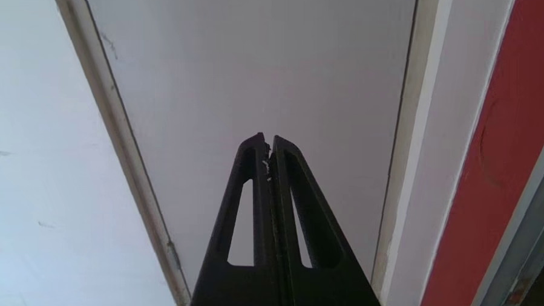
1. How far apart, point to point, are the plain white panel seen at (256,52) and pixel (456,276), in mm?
Roughly 613 mm
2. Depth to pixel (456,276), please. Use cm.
Roughly 84.5 cm
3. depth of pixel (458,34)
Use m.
Roughly 0.631 m
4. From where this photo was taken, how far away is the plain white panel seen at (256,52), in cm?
Roughly 65.8 cm
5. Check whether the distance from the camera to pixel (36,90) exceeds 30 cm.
Yep
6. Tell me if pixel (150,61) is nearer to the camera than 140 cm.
Yep
